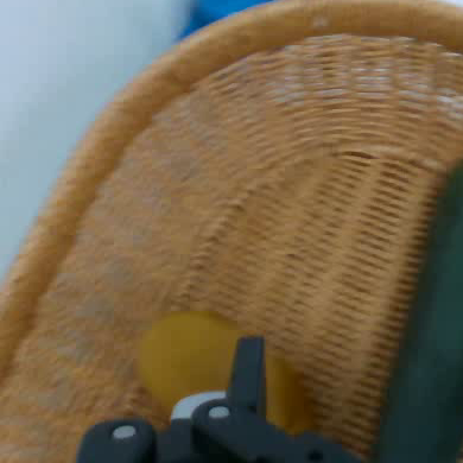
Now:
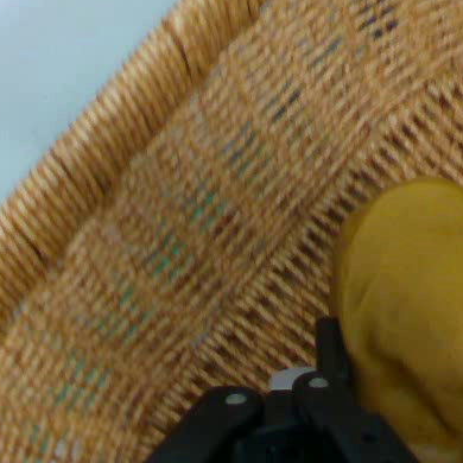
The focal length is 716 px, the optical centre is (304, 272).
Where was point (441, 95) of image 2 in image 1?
[236, 204]
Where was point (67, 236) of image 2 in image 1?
[11, 352]
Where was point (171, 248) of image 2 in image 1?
[85, 344]
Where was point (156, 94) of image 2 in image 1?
[47, 254]
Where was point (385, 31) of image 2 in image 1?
[191, 175]
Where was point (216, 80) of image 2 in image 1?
[85, 235]
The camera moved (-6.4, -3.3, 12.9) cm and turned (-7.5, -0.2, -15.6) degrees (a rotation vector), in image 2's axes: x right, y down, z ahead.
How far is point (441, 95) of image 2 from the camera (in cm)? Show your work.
Match in image 1: (236, 204)
Lens distortion: small
Corrected for the turn = (236, 204) rotated by (7.5, 0.2, 15.6) degrees = (271, 93)
Parallax in x = 271 − 441 = -170 px
Pixels from centre = 271 − 304 = -33 px
Depth = (focal length × move right − pixels from centre × move ahead) / parallax = (716 × (-6.4) − (-33) × 12.9) / (-170) = (-4582.4 − (-425.7)) / (-170) = -4156.7 / (-170) = 24.5 cm
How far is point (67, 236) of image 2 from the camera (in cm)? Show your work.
Match in image 1: (11, 352)
Lens distortion: small
Corrected for the turn = (11, 352) rotated by (7.5, 0.2, 15.6) degrees = (16, 178)
Parallax in y = 178 − 236 = -58 px
Pixels from centre = 178 − 272 = -94 px
Depth = (focal length × move down − pixels from centre × move ahead) / parallax = (716 × (-3.3) − (-94) × 12.9) / (-58) = (-2362.8 − (-1212.6)) / (-58) = -1150.2 / (-58) = 19.8 cm
